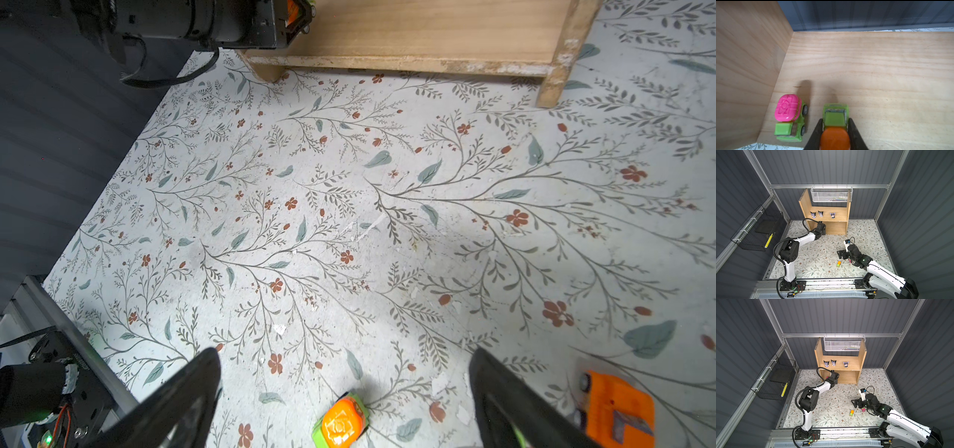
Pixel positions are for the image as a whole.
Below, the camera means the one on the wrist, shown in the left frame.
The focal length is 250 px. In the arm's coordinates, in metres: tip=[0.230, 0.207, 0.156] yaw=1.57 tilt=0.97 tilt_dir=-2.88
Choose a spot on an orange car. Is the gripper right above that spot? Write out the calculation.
Orange car: at (615, 411)
Going straight down, the gripper lands at: (402, 354)
Gap right in the image ≈ 0.125 m
Gap up in the image ≈ -0.027 m
Image right, in the arm's axes = (cos(yaw), sin(yaw)) = (cos(1.57), sin(1.57)) = (0.001, 1.000)
Image up, in the arm's axes = (-sin(yaw), cos(yaw)) = (-1.000, 0.001)
Move = gap right × image right + gap up × image up = 0.125 × (0.001, 1.000) + (-0.027) × (-1.000, 0.001) = (0.027, 0.125) m
Target = tip + move = (0.230, 0.207) + (0.027, 0.125) = (0.257, 0.332) m
Distance to move = √(0.027² + 0.125²) = 0.128 m
Lined up (within 0.02 m)? 0.128 ≥ 0.02, so no
